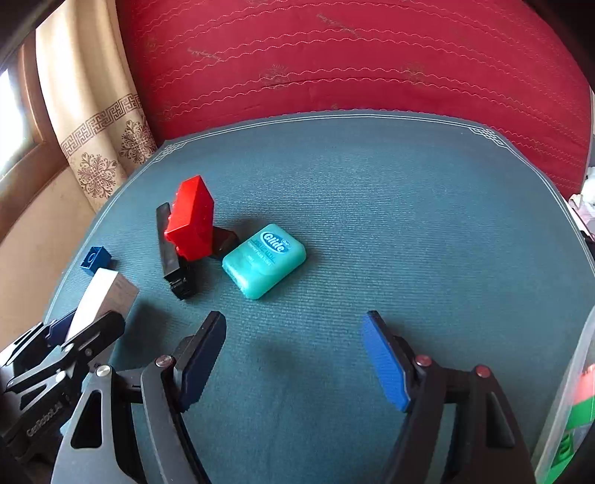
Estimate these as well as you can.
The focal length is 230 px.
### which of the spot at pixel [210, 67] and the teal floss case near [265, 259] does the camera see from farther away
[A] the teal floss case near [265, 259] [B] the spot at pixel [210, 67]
B

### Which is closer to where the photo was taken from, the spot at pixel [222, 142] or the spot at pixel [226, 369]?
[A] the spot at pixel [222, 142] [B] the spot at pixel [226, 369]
B

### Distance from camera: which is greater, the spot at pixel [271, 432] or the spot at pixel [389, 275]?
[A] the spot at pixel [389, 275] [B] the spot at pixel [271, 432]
A

